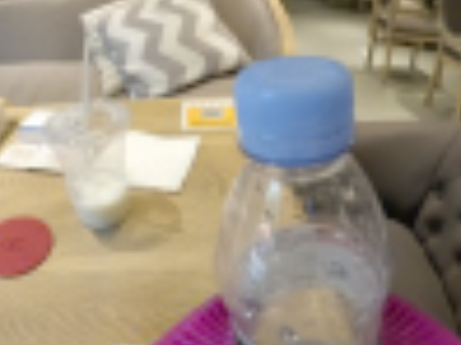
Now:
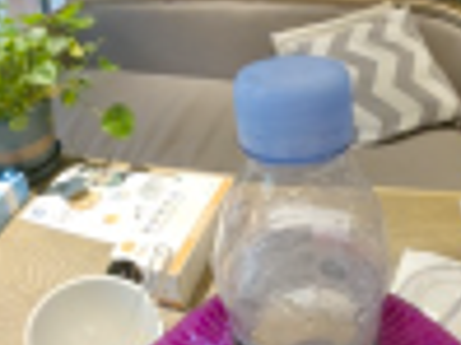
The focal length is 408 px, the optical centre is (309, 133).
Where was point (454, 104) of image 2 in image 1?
[235, 54]
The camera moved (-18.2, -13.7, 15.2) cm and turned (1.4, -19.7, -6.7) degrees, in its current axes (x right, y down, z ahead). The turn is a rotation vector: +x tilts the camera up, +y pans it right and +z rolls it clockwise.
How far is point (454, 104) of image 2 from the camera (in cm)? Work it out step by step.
Match in image 1: (235, 54)
Lens distortion: too large to triangulate
Estimated depth ≈ 114.0 cm
